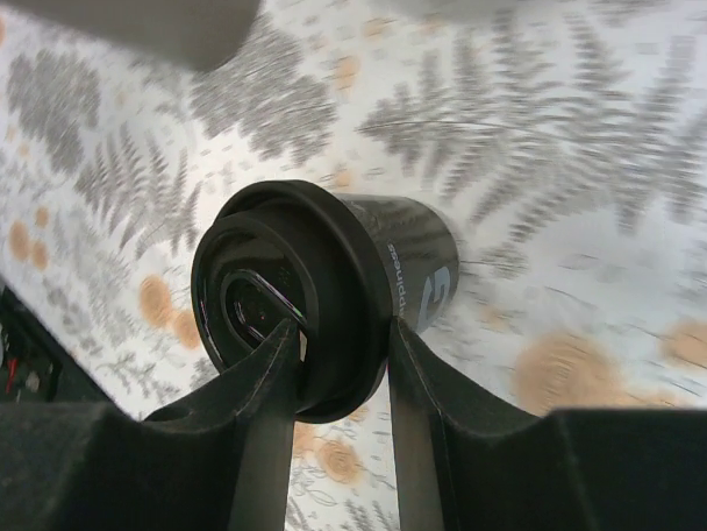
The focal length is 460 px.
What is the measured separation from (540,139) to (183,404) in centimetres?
18.9

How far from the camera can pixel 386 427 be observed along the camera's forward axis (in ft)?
0.855

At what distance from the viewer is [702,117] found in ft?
0.579

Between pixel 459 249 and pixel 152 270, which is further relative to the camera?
pixel 152 270

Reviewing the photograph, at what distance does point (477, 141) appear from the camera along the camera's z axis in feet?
0.723

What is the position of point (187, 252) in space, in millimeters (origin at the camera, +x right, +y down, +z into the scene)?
(-120, -10, 330)

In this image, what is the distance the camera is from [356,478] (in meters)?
0.274

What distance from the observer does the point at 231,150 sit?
0.299 meters

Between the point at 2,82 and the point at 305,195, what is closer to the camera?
the point at 305,195

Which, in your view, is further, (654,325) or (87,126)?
(87,126)

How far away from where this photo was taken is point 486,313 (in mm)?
226

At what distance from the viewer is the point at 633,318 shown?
194mm

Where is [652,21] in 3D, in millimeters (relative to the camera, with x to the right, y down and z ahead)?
(119, -97, 182)

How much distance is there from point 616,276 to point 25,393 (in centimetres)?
55.0

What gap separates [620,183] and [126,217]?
1.116 feet

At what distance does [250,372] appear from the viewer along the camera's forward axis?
0.097 m

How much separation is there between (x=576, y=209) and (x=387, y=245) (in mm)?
97
